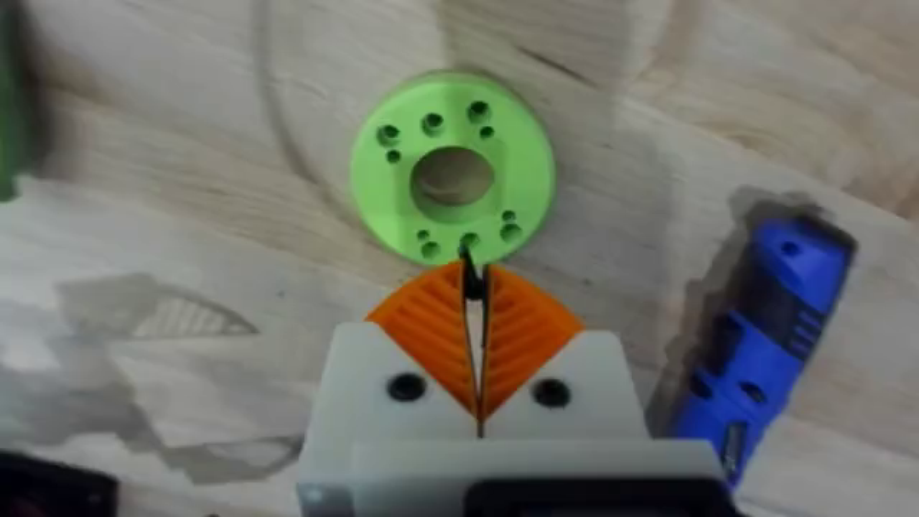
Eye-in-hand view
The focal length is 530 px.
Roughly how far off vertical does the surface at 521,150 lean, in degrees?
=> approx. 89°
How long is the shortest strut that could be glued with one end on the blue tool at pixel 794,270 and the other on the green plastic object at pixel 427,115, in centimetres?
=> approx. 9.5 centimeters
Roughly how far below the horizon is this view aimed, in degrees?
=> approx. 55°
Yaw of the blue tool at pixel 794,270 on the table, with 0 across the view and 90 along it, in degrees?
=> approx. 85°
